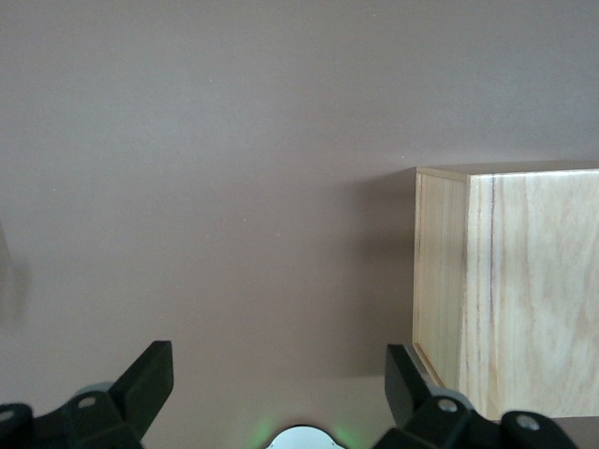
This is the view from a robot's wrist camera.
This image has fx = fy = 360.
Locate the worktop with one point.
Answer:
x=205, y=186
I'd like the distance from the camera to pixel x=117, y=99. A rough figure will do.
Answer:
approx. 609 mm
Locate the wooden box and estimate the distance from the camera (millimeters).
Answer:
x=510, y=294, 460 mm
